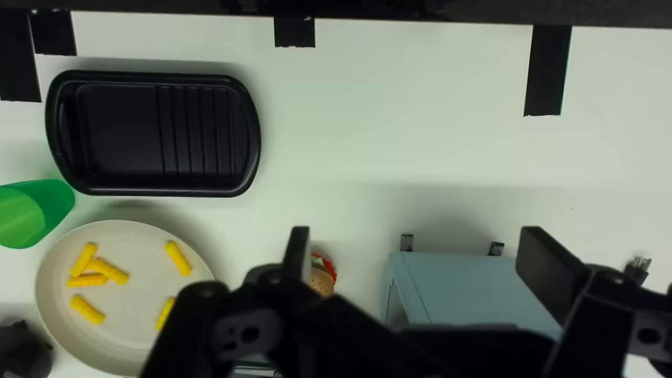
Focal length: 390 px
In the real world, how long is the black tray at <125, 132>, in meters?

0.257

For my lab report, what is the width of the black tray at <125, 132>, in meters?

0.153

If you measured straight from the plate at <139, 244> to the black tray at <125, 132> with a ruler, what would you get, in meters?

0.158

